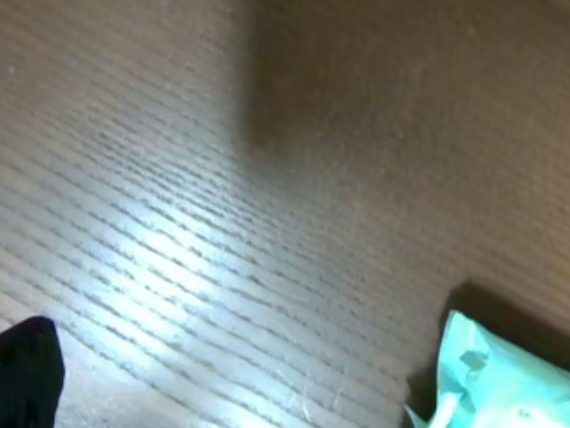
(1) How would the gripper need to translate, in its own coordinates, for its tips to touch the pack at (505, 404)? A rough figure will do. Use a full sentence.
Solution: The arm brings its fingertips to the pack at (505, 404) by translating the gripper 6 centimeters to the right, 8 centimeters down and 6 centimeters forward.
